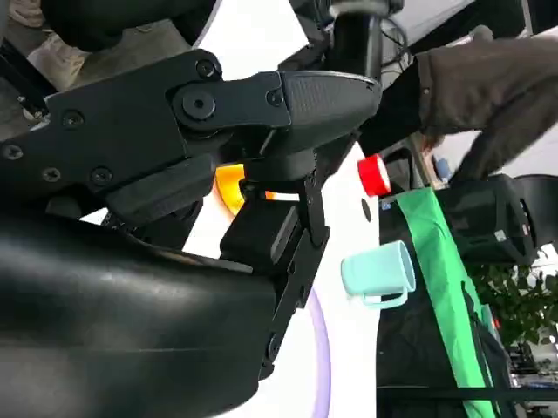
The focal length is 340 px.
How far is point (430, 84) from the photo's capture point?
113.9 centimetres

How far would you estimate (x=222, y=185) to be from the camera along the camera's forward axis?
1.004 feet

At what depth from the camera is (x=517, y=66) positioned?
1.02 m
